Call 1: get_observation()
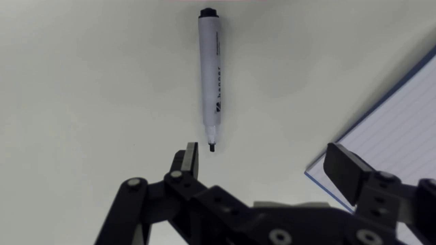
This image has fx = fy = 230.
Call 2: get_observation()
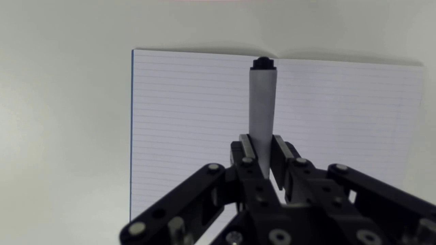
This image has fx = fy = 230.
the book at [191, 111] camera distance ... 11.3 inches
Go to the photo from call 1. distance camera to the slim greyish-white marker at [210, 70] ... 7.6 inches
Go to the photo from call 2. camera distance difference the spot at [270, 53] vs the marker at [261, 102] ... 5.0 inches
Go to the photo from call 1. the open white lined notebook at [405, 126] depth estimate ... 7.7 inches
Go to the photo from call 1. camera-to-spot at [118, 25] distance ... 8.2 inches
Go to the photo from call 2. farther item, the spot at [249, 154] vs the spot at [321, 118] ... The spot at [321, 118]
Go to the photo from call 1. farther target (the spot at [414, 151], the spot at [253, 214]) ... The spot at [414, 151]
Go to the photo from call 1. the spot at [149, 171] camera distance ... 9.3 inches
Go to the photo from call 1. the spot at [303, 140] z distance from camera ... 8.3 inches
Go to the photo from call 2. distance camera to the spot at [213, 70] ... 11.0 inches
